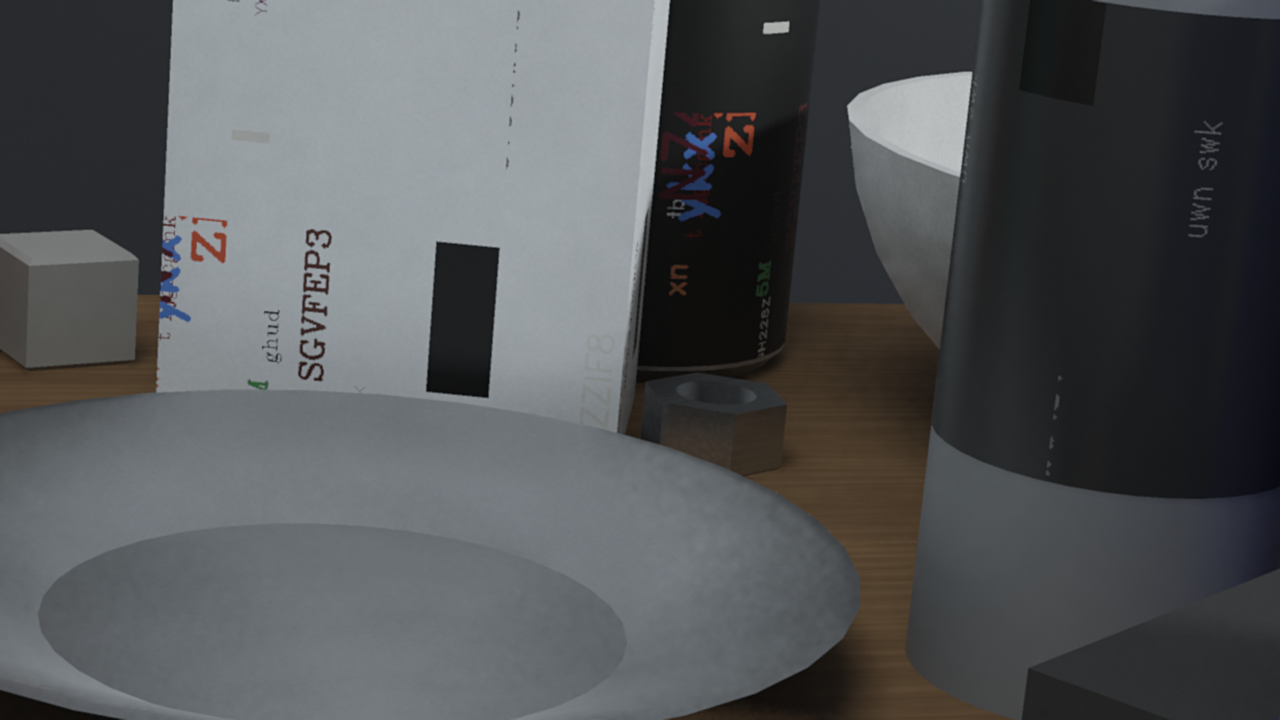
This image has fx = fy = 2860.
### Which of the nut seen at [717, 420] and point [831, 700] is the camera farther from?
the nut seen at [717, 420]

### Which of point [901, 317] and the cube seen at [67, 300] is the camera farther from?
point [901, 317]

### Which of point [977, 603] and point [787, 454] is the camera farther from?
point [787, 454]

### Which of point [301, 437] and point [978, 493] is the camera farther from?
point [301, 437]

### Tell me how far into the scene point [569, 115] sits, measured from the camera. Answer in cm.
53.8 cm

### How far from the cube seen at [67, 300] is point [787, 454]? Answer in cm.
15.3 cm

